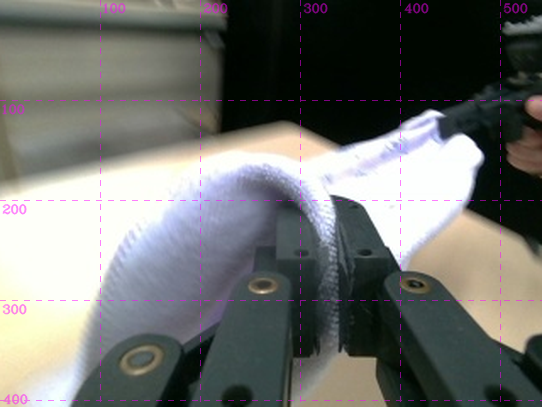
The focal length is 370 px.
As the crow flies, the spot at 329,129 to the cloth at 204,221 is 1.3 metres.
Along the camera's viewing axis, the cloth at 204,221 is 0.1 metres out.
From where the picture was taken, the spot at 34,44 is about 1.3 metres away.
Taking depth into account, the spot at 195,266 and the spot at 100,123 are 1.7 metres apart.
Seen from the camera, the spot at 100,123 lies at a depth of 1.6 metres.
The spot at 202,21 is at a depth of 1.7 metres.
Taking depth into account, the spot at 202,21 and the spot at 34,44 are 0.7 metres apart.
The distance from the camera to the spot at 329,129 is 1.3 metres.
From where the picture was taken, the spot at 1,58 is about 1.2 metres away.
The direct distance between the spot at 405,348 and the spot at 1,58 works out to 1.6 metres.
